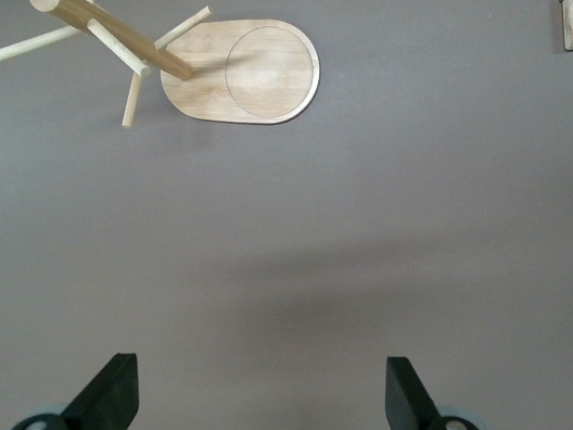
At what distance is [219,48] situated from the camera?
569mm

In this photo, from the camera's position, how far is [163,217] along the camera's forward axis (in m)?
0.62

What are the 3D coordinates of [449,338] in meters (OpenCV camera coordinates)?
(0.231, 0.174, 0.595)

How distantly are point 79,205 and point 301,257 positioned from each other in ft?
1.11

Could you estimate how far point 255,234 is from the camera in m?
0.60

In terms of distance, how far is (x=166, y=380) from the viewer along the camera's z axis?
0.65m

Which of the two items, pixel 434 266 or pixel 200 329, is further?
pixel 200 329

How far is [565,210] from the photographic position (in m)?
0.55

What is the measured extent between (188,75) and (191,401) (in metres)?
0.48

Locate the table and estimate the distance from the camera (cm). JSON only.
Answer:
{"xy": [263, 380], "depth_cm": 63.6}

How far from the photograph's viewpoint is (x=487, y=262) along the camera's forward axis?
1.882 ft

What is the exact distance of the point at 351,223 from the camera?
1.925ft

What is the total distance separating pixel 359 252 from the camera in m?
0.59

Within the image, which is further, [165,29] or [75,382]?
[75,382]

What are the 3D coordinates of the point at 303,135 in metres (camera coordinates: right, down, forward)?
(0.023, -0.110, 0.577)

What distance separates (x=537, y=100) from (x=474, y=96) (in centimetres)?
8.0

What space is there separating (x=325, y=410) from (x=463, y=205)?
1.186 ft

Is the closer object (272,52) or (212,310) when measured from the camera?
(272,52)
